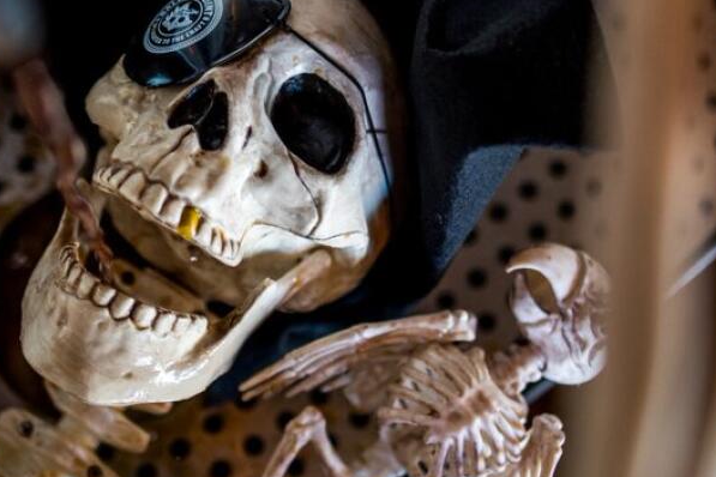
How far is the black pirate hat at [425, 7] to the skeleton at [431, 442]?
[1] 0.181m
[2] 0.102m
1
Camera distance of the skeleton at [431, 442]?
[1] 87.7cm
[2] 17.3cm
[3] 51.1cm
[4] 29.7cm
1
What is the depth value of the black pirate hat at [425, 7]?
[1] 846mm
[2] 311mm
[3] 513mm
1
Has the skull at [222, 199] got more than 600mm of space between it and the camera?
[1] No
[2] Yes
2
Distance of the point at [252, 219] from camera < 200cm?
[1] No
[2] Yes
2
